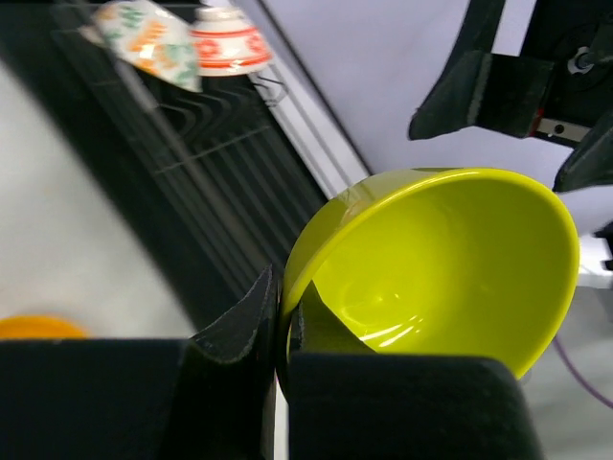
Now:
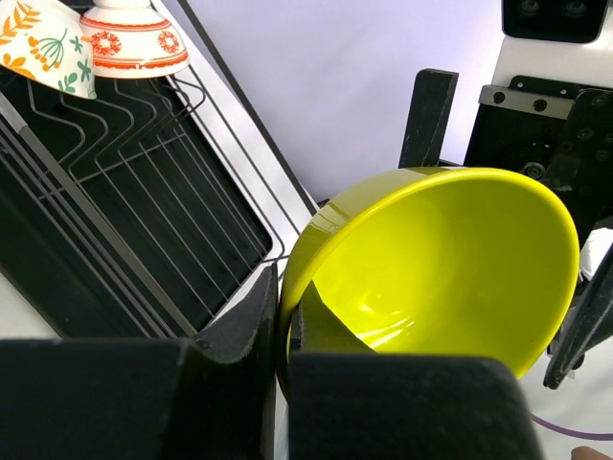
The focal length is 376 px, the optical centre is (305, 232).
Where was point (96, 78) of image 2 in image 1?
[201, 77]
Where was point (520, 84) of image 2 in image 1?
moved
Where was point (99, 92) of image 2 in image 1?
[204, 87]
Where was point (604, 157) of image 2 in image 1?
moved
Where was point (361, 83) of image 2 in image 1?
[430, 76]
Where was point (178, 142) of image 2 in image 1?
[261, 132]
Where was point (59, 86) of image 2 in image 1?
[175, 81]
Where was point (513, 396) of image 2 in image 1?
on the gripper
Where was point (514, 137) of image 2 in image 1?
moved
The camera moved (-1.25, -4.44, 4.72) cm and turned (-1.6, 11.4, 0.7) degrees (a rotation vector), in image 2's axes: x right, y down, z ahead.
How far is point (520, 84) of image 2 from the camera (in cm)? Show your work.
Match in image 1: it moved, so can't triangulate
Depth ≈ 19.3 cm
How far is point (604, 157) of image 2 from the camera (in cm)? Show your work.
Match in image 1: it moved, so can't triangulate
Depth ≈ 17.3 cm
